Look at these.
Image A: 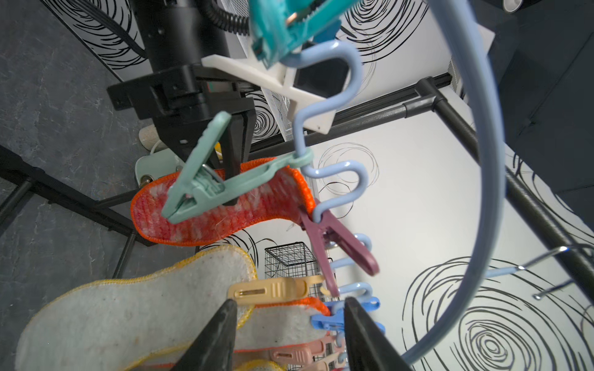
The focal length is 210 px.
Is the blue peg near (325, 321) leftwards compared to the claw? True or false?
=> false
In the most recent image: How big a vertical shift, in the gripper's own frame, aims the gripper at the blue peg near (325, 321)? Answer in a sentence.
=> According to the wrist camera, the blue peg near (325, 321) sits relative to the claw's center line at 7.5 centimeters down.
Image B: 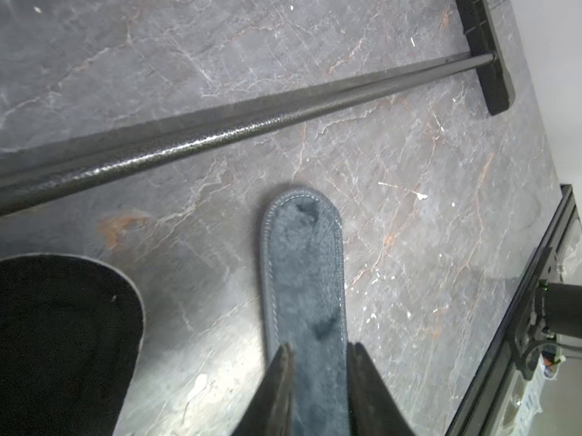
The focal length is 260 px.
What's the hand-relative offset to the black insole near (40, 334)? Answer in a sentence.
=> To bring the fingertips to the black insole near (40, 334), the gripper must move 10.9 centimeters left, 0.2 centimeters up and 0.6 centimeters forward.
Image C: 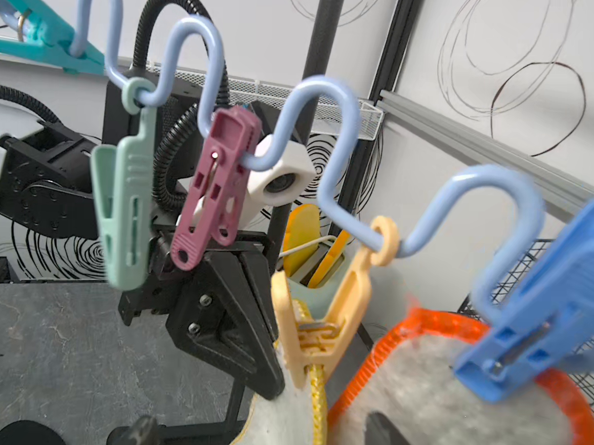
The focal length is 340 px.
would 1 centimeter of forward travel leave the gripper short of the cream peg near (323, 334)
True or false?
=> true
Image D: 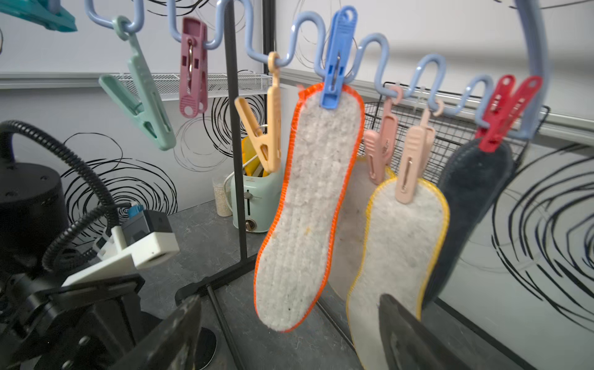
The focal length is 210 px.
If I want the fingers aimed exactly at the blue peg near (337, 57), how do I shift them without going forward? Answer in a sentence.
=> You point straight at the blue peg near (337, 57) after moving 3.0 centimeters right and 9.7 centimeters up.
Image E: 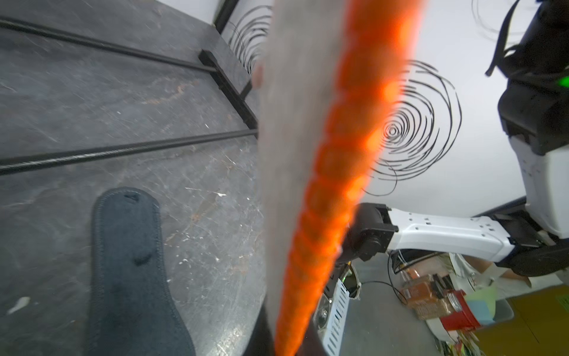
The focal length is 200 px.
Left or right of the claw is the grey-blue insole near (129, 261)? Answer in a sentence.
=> To line up with the grey-blue insole near (129, 261), the gripper must shift left.
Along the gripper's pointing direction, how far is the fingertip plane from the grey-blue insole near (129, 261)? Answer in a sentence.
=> To be level with the grey-blue insole near (129, 261), the gripper must still advance 8.7 centimeters.
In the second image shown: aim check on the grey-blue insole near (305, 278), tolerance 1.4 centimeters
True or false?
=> false
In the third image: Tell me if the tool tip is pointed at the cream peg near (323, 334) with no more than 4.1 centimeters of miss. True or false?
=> true
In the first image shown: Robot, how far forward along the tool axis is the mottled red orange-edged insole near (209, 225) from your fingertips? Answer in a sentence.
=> The forward distance from the fingertips along the gripper's pointing direction to the mottled red orange-edged insole near (209, 225) is 10.7 centimeters.
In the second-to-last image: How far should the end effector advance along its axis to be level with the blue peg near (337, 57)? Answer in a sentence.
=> Along where the gripper points, the separation between its tips and the blue peg near (337, 57) is 9.6 centimeters.
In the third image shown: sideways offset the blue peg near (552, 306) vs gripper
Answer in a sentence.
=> Compared with the fingertips, the blue peg near (552, 306) sits off to the side by 6.5 centimeters right.
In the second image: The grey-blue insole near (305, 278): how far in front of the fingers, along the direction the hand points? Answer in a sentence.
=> The remaining forward travel before the fingers are even with the grey-blue insole near (305, 278) is 6.8 centimeters.
